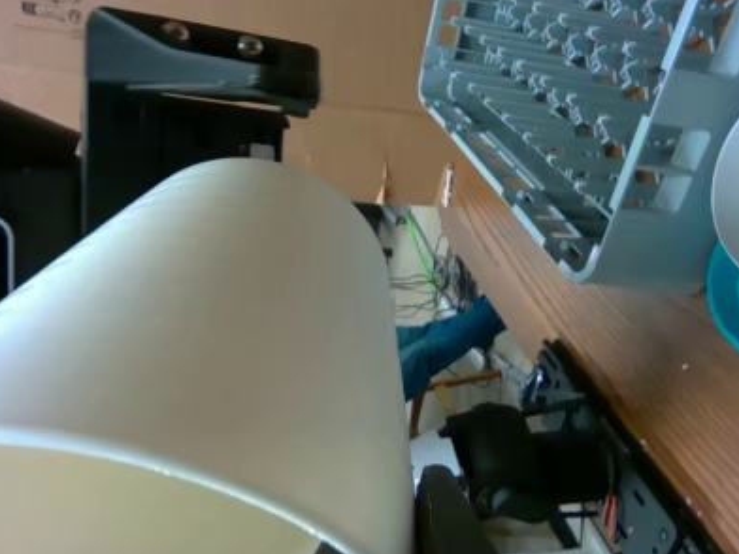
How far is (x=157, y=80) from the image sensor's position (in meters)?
0.163

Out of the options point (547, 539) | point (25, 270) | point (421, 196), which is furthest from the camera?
point (547, 539)

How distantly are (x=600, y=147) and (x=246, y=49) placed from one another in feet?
1.547

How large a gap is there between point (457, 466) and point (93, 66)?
15.50 inches

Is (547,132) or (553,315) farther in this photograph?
(553,315)

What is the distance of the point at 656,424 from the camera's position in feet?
1.639

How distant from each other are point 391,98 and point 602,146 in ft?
1.454

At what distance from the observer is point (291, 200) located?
0.094 m

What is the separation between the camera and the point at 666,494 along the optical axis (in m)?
0.469

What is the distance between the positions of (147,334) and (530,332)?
2.242ft

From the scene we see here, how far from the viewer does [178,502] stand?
0.106 metres

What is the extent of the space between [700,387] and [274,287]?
1.550ft

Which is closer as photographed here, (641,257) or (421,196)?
(641,257)

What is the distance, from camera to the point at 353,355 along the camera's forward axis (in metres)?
0.073

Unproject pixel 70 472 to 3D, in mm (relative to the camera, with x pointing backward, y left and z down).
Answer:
(-97, 46, 30)

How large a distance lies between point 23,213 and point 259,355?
154 millimetres

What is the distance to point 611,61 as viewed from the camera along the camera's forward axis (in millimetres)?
545

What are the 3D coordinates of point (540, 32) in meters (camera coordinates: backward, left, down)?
(-0.686, -0.195, -0.279)

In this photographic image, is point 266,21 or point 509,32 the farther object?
point 266,21

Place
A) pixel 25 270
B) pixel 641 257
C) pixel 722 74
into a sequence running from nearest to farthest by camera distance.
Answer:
pixel 25 270 → pixel 722 74 → pixel 641 257

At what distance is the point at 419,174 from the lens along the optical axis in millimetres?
1008

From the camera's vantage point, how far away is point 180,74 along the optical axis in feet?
0.526

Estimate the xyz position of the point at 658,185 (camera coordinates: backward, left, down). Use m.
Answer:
(-0.413, -0.201, -0.064)
